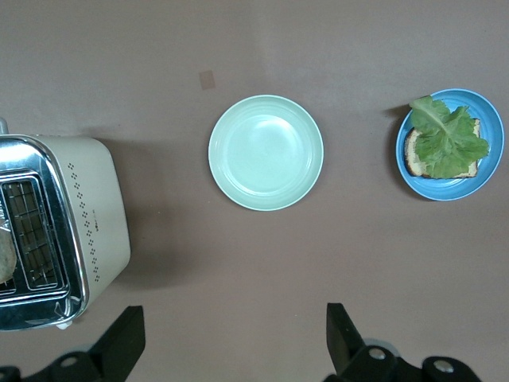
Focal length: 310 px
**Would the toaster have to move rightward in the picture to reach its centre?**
yes

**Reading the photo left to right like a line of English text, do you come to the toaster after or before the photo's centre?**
before

